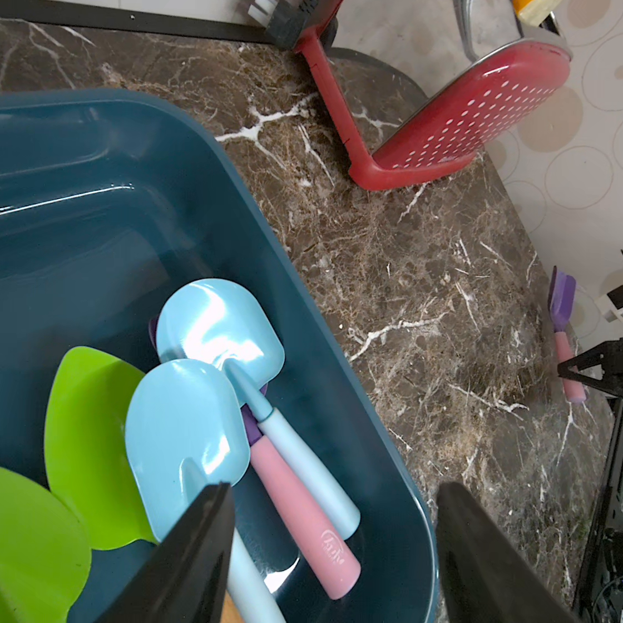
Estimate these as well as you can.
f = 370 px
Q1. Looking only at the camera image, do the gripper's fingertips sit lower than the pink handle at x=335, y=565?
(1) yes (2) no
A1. (2) no

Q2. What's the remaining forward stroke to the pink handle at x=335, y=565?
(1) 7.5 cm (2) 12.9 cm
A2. (1) 7.5 cm

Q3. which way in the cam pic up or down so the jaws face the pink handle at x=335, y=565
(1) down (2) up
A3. (1) down

